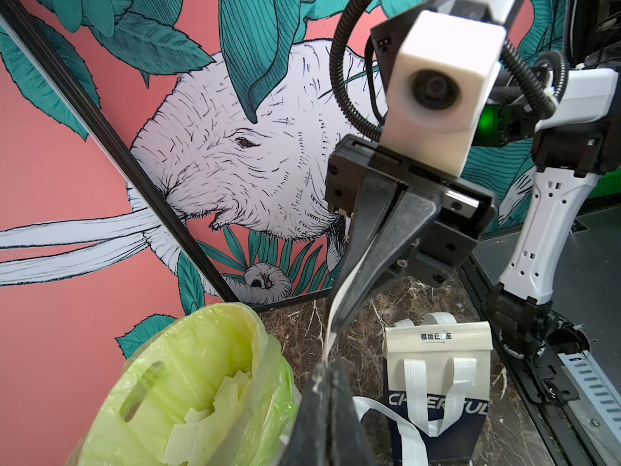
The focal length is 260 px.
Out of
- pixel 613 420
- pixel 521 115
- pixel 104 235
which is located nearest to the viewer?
pixel 521 115

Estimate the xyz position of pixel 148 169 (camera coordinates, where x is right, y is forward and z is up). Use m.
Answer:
(-0.436, 0.727, 0.163)

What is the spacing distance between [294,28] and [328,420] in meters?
0.61

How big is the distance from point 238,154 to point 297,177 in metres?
0.16

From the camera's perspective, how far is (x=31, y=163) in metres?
0.54

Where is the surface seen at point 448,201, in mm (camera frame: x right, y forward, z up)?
(81, 150, 17)

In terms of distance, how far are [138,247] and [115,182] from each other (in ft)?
0.54

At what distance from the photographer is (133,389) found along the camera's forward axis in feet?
1.46

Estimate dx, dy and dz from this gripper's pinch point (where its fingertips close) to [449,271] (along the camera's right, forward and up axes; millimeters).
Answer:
(87, 71, 25)

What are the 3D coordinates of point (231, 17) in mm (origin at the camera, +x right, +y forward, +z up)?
(-153, 510, 395)

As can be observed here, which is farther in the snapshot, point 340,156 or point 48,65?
point 48,65

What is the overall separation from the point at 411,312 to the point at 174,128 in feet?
2.38

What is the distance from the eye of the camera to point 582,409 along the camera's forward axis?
0.40 meters

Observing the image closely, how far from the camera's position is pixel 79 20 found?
554 millimetres

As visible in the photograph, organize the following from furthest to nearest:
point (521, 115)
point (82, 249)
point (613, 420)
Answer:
point (82, 249) → point (613, 420) → point (521, 115)

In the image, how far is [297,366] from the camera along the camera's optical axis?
2.216 feet

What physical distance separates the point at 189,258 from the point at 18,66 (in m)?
0.54

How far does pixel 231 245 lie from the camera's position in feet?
2.75

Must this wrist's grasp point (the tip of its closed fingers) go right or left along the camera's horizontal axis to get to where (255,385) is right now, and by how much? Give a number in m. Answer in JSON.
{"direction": "left", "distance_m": 0.071}

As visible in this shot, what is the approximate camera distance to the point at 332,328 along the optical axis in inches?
4.92

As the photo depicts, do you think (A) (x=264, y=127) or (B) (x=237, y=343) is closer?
(B) (x=237, y=343)

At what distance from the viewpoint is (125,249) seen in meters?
0.67

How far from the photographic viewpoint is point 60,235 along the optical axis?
1.830 feet

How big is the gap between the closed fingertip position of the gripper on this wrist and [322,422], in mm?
28

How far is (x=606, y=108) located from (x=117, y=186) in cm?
93.4

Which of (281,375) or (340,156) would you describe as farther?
(281,375)

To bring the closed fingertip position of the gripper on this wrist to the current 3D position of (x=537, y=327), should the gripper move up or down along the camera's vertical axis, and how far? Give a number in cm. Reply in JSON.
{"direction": "down", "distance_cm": 9.6}
